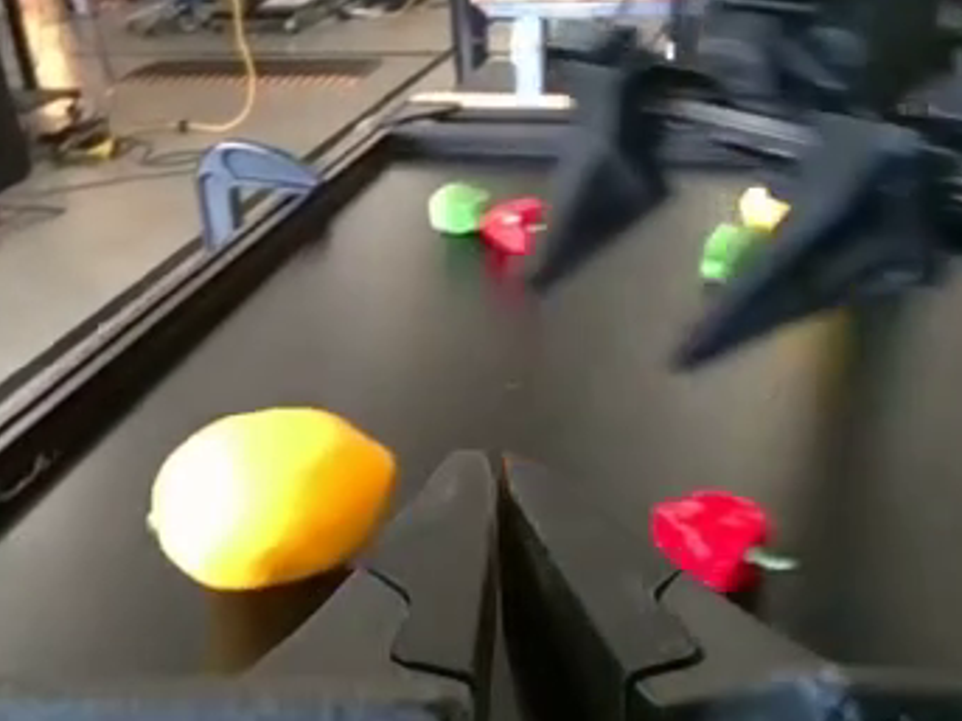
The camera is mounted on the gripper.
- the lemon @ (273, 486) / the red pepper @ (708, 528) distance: 139 mm.
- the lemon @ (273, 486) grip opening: 56 mm.
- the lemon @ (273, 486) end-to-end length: 82 mm.
